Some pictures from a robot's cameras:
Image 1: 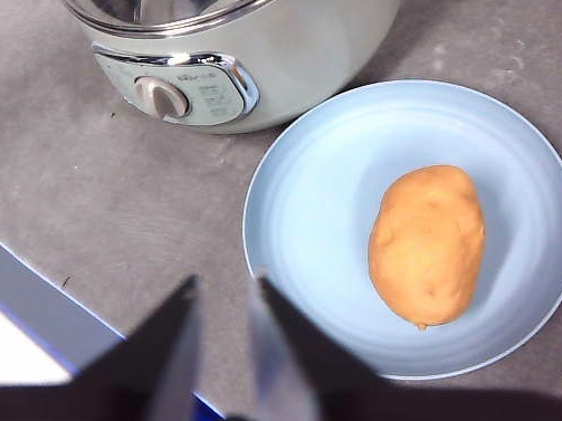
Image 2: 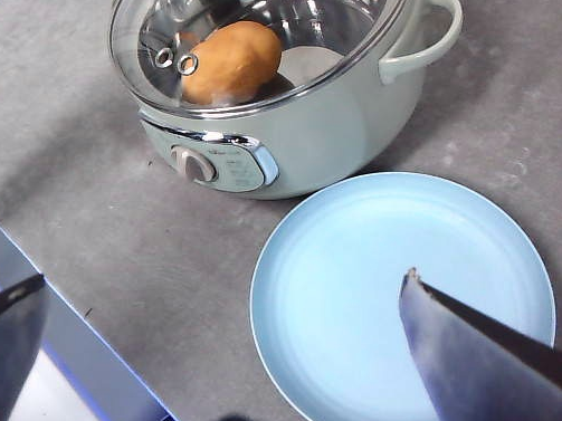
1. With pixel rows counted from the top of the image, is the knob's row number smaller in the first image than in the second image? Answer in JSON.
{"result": "yes"}
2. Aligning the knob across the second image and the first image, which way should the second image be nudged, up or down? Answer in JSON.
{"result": "up"}
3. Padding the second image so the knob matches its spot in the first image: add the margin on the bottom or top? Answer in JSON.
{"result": "bottom"}
